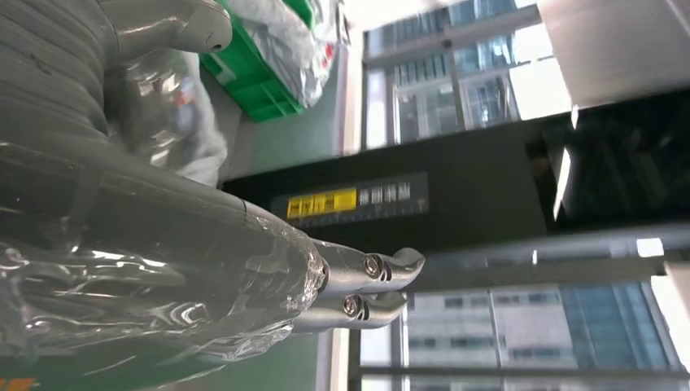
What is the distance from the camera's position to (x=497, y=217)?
0.352 meters

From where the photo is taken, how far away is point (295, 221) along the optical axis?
1.445ft
